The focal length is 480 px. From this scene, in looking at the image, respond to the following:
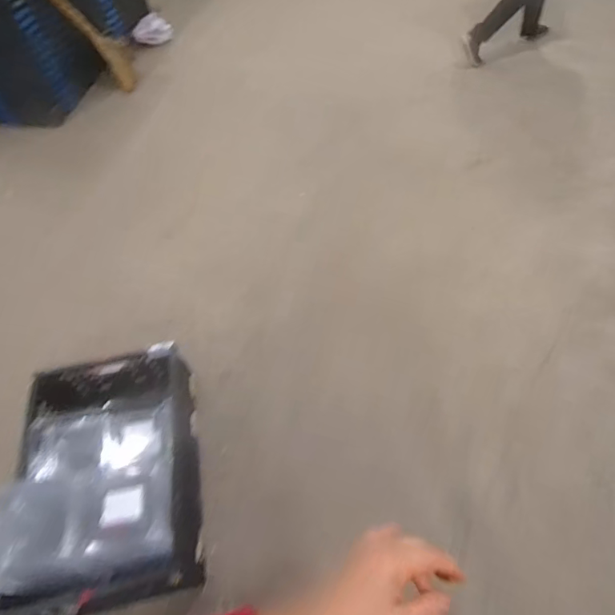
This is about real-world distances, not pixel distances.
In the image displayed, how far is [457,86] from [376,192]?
3.045 ft

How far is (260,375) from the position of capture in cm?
162.3

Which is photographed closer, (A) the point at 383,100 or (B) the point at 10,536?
(B) the point at 10,536

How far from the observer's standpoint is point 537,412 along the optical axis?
61.28 inches

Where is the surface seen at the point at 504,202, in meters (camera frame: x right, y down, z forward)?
(0.875, -0.466, 2.041)

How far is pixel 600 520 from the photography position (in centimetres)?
137.7

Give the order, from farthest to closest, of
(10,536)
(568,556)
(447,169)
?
(447,169), (568,556), (10,536)

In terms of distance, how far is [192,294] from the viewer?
188.7 centimetres

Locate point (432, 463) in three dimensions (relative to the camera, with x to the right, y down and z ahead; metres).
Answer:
(0.361, 0.441, 1.396)

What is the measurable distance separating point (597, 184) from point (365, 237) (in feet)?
3.406

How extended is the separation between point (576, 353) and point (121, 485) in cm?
149.9

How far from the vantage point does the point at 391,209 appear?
210.0cm

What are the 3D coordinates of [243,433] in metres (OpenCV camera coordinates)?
(-0.192, 0.381, 1.537)

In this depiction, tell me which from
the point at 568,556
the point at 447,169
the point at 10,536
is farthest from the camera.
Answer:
the point at 447,169

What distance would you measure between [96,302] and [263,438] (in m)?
0.887

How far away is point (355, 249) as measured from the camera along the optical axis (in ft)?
6.654

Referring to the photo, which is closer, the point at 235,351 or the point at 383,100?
the point at 235,351

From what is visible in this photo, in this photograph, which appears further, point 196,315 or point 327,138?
point 327,138

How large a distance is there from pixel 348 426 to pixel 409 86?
1.813 meters

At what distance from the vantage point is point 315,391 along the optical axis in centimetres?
161.7

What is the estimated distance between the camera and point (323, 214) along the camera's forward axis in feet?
6.744

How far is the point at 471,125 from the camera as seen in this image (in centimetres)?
230.9

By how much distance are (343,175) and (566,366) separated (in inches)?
47.80
